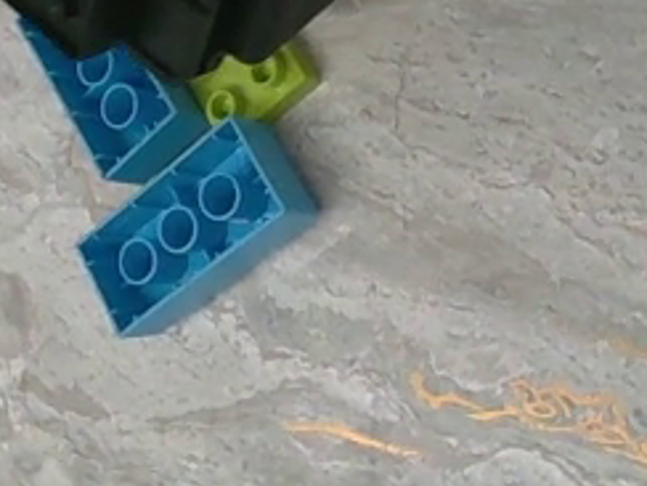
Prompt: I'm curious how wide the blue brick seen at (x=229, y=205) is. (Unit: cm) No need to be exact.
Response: 4 cm

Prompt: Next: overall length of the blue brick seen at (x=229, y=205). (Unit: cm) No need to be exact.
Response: 7 cm

